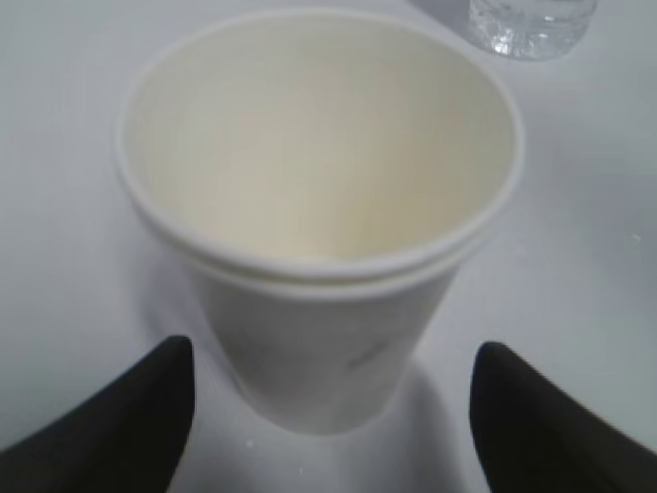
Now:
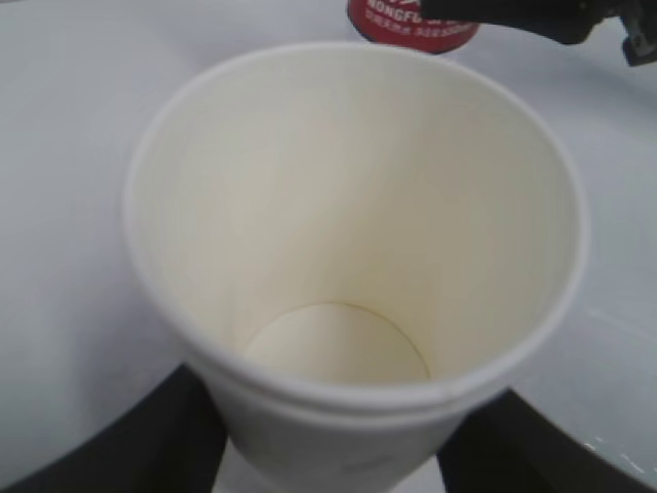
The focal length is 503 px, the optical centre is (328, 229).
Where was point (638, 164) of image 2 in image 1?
out of view
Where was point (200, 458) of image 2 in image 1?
on the gripper
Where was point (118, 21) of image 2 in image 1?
out of view
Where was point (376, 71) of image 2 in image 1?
out of view
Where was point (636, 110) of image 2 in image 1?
out of view
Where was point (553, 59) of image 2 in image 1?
out of view
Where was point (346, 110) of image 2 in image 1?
out of view
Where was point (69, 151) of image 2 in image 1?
[176, 28]
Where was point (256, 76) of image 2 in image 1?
out of view
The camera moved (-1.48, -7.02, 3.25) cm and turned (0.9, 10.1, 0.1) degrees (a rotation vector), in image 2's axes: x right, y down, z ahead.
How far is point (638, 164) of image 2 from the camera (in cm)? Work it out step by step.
Match in image 1: out of view, so can't triangulate
Estimated depth ~ 30.3 cm
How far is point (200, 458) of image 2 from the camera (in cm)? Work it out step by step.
Match in image 1: it moves with the camera, so can't triangulate
Estimated depth ~ 9.3 cm
